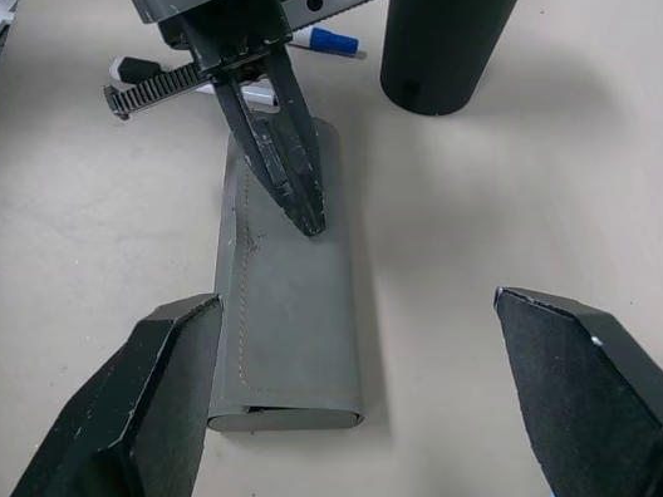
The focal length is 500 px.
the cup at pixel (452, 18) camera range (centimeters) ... 24.0
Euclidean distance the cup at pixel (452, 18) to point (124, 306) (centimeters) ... 20.3
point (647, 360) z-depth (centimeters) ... 7.1
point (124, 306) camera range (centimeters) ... 21.2
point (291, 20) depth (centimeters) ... 19.0
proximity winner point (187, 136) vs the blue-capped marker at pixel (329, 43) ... point (187, 136)
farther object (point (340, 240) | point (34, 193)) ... point (34, 193)
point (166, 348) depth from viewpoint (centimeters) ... 7.3
